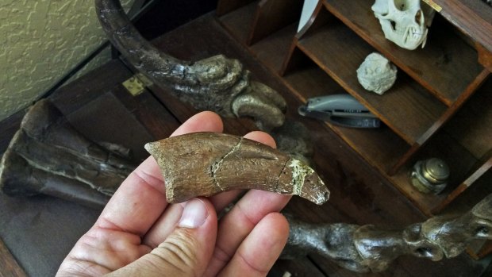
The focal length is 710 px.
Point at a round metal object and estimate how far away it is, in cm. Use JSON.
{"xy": [430, 175], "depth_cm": 95.3}
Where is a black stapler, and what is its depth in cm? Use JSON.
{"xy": [340, 111], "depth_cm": 101.9}
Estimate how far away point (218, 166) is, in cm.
75.7
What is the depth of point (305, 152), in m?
0.909
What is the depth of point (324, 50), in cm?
98.8
